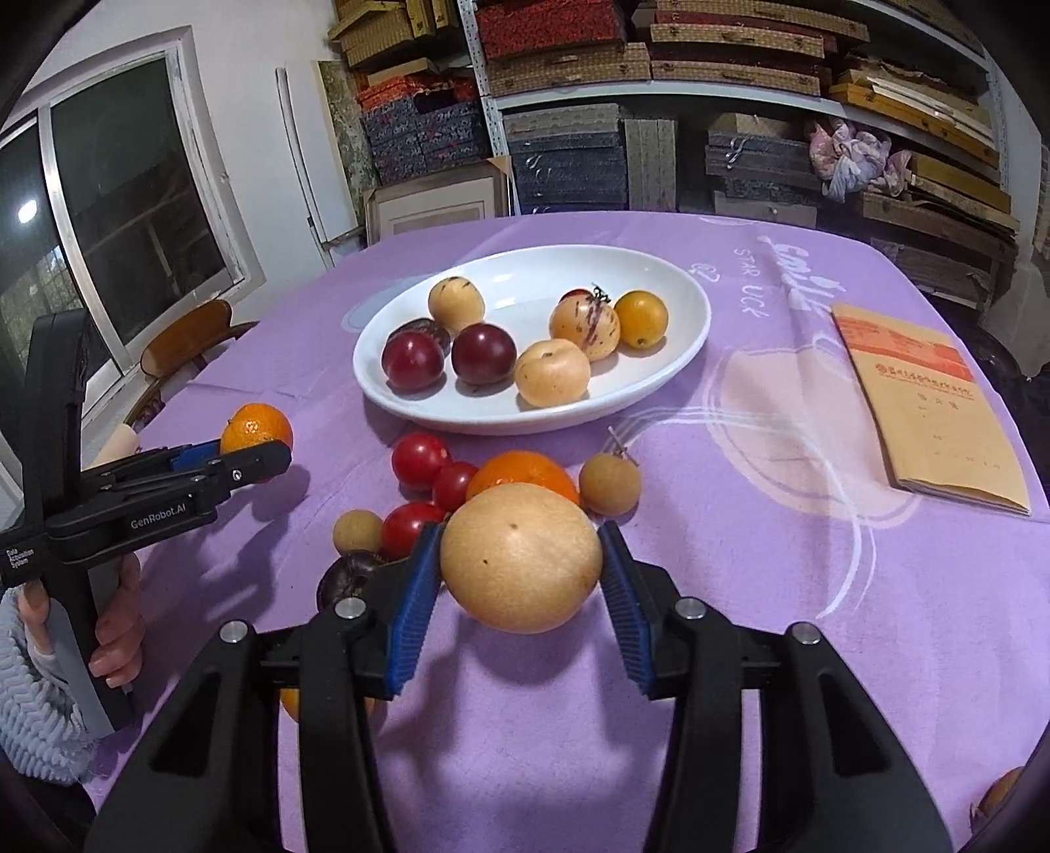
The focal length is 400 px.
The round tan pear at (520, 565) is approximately 43 mm in width.
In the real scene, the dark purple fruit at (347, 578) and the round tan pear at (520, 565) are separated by 96 mm, point to point.
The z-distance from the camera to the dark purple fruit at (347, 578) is 152 mm.
